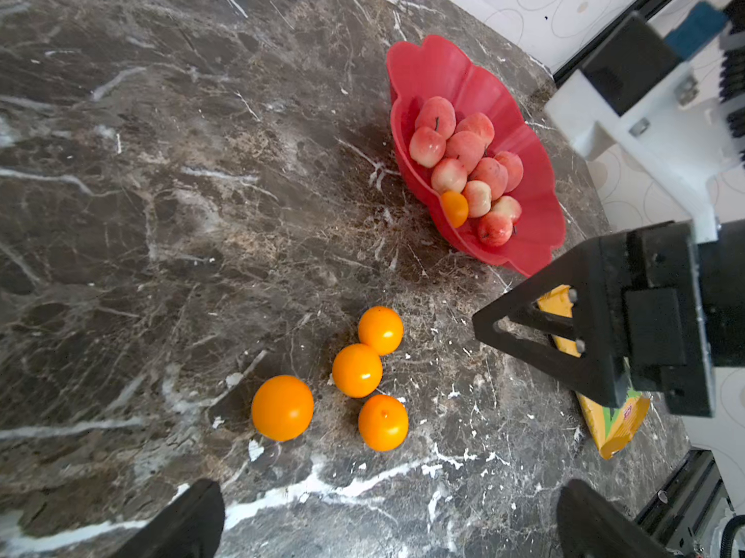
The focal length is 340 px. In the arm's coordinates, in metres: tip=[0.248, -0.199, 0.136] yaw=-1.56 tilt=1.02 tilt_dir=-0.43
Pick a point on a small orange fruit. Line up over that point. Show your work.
Small orange fruit: pixel (283, 397)
Where the gripper would land: (258, 481)
Error right in the image ≈ -0.002 m
Error up in the image ≈ 0.039 m
Image right, in the arm's axes = (cos(yaw), sin(yaw)) = (cos(-1.56), sin(-1.56)) = (0.011, -1.000)
Image up, in the arm's axes = (-sin(yaw), cos(yaw)) = (1.000, 0.011)
Move = error right × image right + error up × image up = -0.002 × (0.011, -1.000) + 0.039 × (1.000, 0.011) = (0.039, 0.002) m
Goal = tip + move = (0.248, -0.199) + (0.039, 0.002) = (0.287, -0.197) m
Distance to move = √(0.039² + 0.002²) = 0.039 m
Lined up before moving (within 0.02 m)? 0.039 ≥ 0.02, so no
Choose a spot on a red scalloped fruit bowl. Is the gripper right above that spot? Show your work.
Red scalloped fruit bowl: pixel (429, 71)
Where the gripper would land: (258, 481)
Error right in the image ≈ 0.106 m
Error up in the image ≈ 0.356 m
Image right, in the arm's axes = (cos(yaw), sin(yaw)) = (cos(-1.56), sin(-1.56)) = (0.011, -1.000)
Image up, in the arm's axes = (-sin(yaw), cos(yaw)) = (1.000, 0.011)
Move = error right × image right + error up × image up = 0.106 × (0.011, -1.000) + 0.356 × (1.000, 0.011) = (0.357, -0.102) m
Goal = tip + move = (0.248, -0.199) + (0.357, -0.102) = (0.605, -0.301) m
Distance to move = √(0.357² + (-0.102)²) = 0.371 m
Lined up (within 0.02 m)? 0.371 ≥ 0.02, so no
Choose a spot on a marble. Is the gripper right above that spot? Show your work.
Marble: pixel (164, 217)
Where the gripper would land: (258, 481)
Error right in the image ≈ -0.076 m
Error up in the image ≈ 0.134 m
Image right, in the arm's axes = (cos(yaw), sin(yaw)) = (cos(-1.56), sin(-1.56)) = (0.011, -1.000)
Image up, in the arm's axes = (-sin(yaw), cos(yaw)) = (1.000, 0.011)
Move = error right × image right + error up × image up = -0.076 × (0.011, -1.000) + 0.134 × (1.000, 0.011) = (0.133, 0.077) m
Goal = tip + move = (0.248, -0.199) + (0.133, 0.077) = (0.381, -0.122) m
Distance to move = √(0.133² + 0.077²) = 0.154 m
Lined up (within 0.02 m)? 0.154 ≥ 0.02, so no
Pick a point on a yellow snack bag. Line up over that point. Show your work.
Yellow snack bag: pixel (612, 425)
Where the gripper would land: (258, 481)
Error right in the image ≈ 0.383 m
Error up in the image ≈ 0.046 m
Image right, in the arm's axes = (cos(yaw), sin(yaw)) = (cos(-1.56), sin(-1.56)) = (0.011, -1.000)
Image up, in the arm's axes = (-sin(yaw), cos(yaw)) = (1.000, 0.011)
Move = error right × image right + error up × image up = 0.383 × (0.011, -1.000) + 0.046 × (1.000, 0.011) = (0.050, -0.382) m
Goal = tip + move = (0.248, -0.199) + (0.050, -0.382) = (0.298, -0.581) m
Distance to move = √(0.050² + (-0.382)²) = 0.385 m
Lined up before moving (within 0.02 m)? 0.385 ≥ 0.02, so no
